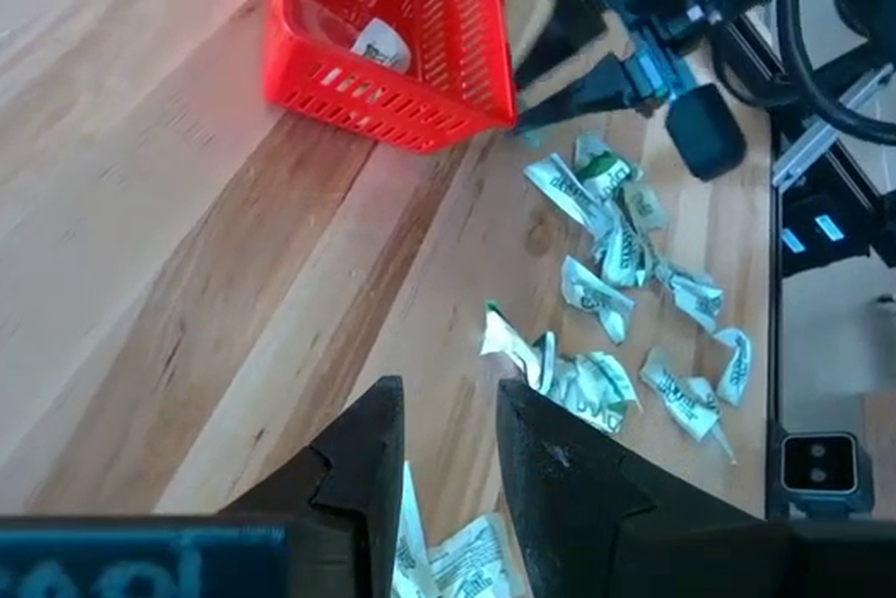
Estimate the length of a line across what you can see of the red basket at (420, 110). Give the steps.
Actual span ≈ 11.1 cm
Edge pixels: (265, 76), (511, 76)
Span in pixels = 511 - 265 = 246 px
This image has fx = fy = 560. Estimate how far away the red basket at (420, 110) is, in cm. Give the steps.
Distance from the camera = focal length * actual span / span in pixels = 560 * 11.1 / 246 = 25.3 cm
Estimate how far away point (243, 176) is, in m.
0.23
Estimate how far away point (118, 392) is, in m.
0.18
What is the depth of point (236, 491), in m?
0.19
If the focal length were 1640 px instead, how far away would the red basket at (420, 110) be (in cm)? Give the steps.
Distance from the camera = focal length * actual span / span in pixels = 1640 * 11.1 / 246 = 74.0 cm
